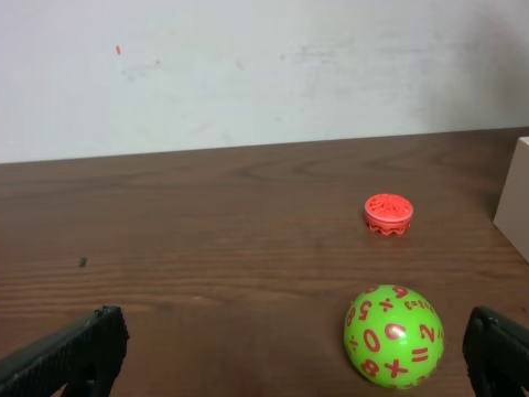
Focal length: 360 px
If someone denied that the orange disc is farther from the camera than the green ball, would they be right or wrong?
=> wrong
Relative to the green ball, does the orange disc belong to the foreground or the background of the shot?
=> the background
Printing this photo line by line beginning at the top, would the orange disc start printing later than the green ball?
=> no
